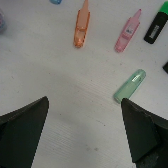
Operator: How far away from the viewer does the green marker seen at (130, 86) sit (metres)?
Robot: Estimated at 0.270 m.
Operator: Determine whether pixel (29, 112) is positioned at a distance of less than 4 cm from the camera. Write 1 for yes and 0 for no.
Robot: 0
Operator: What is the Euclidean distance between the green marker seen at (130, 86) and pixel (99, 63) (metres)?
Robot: Just about 0.079 m.
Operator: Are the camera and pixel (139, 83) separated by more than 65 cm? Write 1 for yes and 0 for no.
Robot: 0
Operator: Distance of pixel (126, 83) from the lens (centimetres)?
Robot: Depth: 27.5 cm.
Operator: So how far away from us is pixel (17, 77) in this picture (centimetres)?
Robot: I'd estimate 28.4 cm.
